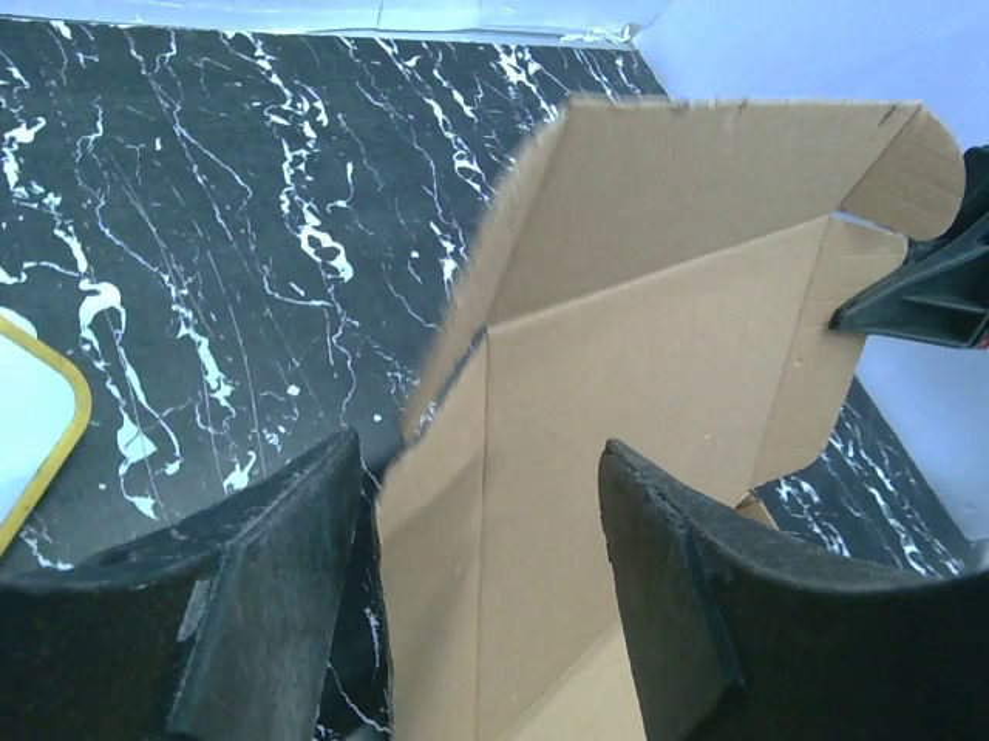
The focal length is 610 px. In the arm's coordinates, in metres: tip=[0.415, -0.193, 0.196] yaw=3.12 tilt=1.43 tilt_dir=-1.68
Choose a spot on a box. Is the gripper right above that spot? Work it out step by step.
Box: at (671, 250)
Going straight down, the gripper lands at: (465, 457)
Gap right in the image ≈ 0.058 m
Gap up in the image ≈ 0.075 m
Image right, in the arm's axes = (cos(yaw), sin(yaw)) = (cos(3.12), sin(3.12)) = (-1.000, 0.022)
Image up, in the arm's axes = (-sin(yaw), cos(yaw)) = (-0.022, -1.000)
Move = gap right × image right + gap up × image up = 0.058 × (-1.000, 0.022) + 0.075 × (-0.022, -1.000) = (-0.060, -0.074) m
Target = tip + move = (0.415, -0.193) + (-0.060, -0.074) = (0.355, -0.267) m
Distance to move = √((-0.060)² + (-0.074)²) = 0.095 m
Lined up (within 0.02 m)? 0.095 ≥ 0.02, so no
